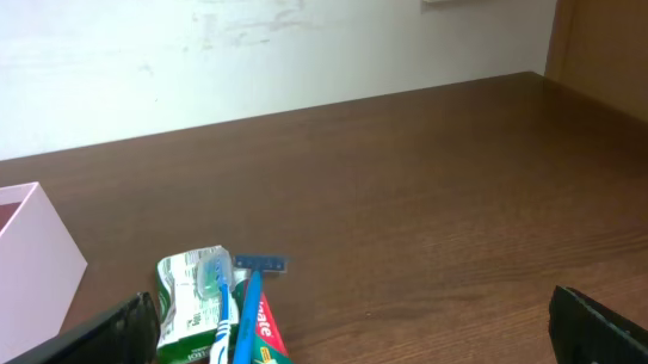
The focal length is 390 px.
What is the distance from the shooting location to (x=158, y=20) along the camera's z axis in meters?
0.516

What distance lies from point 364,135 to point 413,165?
4.00 inches

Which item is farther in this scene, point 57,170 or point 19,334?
point 57,170

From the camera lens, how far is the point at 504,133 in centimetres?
50.9

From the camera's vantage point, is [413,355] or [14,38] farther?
[14,38]

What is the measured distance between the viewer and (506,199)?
1.281ft

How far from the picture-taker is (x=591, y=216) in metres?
0.357

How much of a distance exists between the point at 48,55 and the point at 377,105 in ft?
1.500

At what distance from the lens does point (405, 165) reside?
0.463 m

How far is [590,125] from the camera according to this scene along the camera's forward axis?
1.652 feet

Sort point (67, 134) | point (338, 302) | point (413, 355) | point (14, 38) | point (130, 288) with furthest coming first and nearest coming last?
point (67, 134), point (14, 38), point (130, 288), point (338, 302), point (413, 355)

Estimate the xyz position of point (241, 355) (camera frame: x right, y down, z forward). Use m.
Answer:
(-0.051, 0.109, 0.249)

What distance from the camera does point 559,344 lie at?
0.290 feet

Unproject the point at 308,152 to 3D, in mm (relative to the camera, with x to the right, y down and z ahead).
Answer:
(-19, -40, 511)

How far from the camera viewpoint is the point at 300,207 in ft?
1.356

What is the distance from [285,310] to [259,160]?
0.242 metres

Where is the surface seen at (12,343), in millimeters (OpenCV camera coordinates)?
(-198, 103, 258)

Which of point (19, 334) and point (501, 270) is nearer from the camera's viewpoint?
point (19, 334)

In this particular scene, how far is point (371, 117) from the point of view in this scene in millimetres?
583

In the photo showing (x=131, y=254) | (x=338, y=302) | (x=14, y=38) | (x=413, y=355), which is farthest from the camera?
(x=14, y=38)

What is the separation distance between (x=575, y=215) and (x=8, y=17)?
678 millimetres

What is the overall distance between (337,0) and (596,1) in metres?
0.410

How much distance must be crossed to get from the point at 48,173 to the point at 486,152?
0.568 metres
